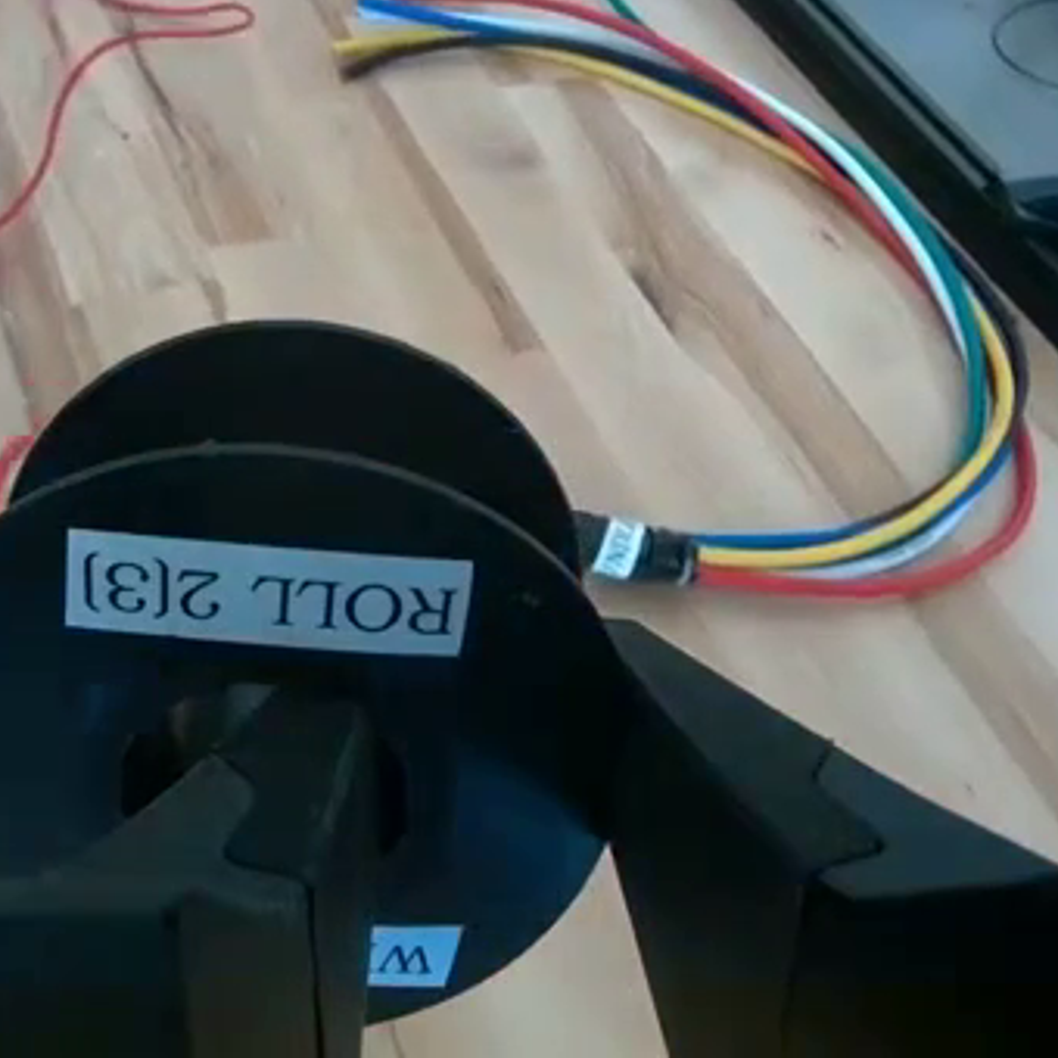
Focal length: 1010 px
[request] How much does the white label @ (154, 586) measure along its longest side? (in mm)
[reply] 35 millimetres
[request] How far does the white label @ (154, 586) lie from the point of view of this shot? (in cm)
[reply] 8.7 centimetres
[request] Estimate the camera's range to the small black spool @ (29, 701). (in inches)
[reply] 3.6 inches
